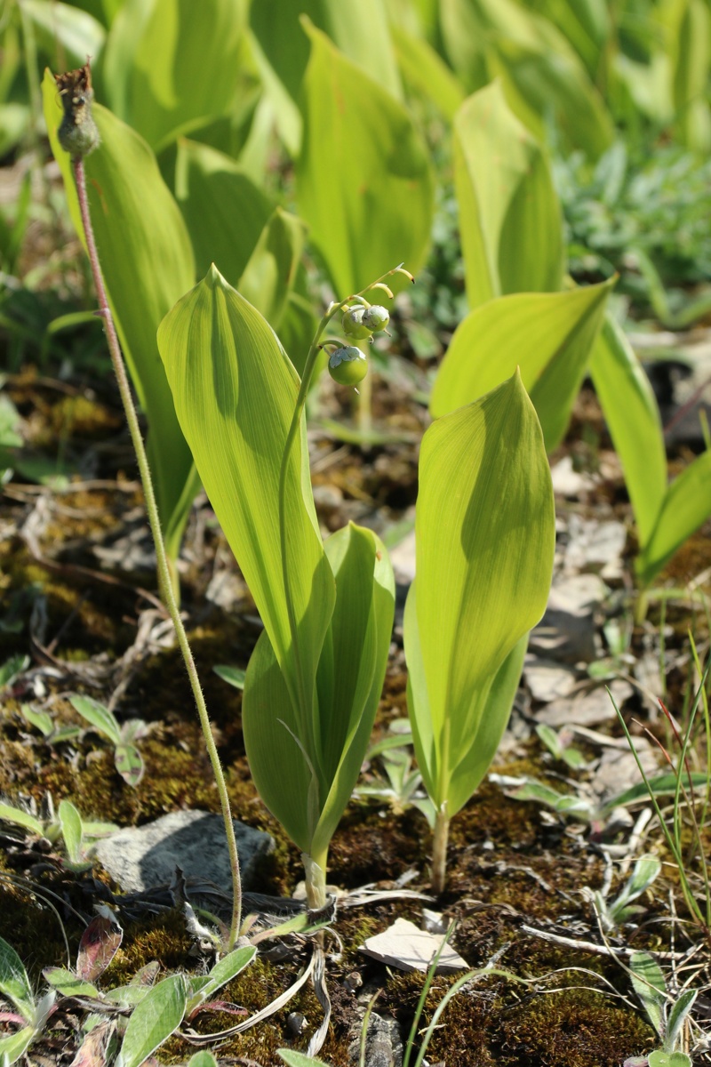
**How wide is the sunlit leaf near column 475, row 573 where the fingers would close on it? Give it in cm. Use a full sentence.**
Edge to edge, the sunlit leaf near column 475, row 573 spans 3.1 centimeters.

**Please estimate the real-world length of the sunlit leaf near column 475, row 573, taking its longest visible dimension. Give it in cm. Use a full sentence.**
Physically, the sunlit leaf near column 475, row 573 is about 10.0 centimeters in length.

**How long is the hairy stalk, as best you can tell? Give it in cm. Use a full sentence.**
Based on the photo, the length of the hairy stalk is estimated at 17.7 centimeters.

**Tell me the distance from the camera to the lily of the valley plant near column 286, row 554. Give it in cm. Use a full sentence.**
From the viewpoint of this photo, the lily of the valley plant near column 286, row 554 is 32.7 centimeters away.

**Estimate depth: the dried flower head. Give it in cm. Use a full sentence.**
The distance between the lens and the dried flower head is 29.8 centimeters.

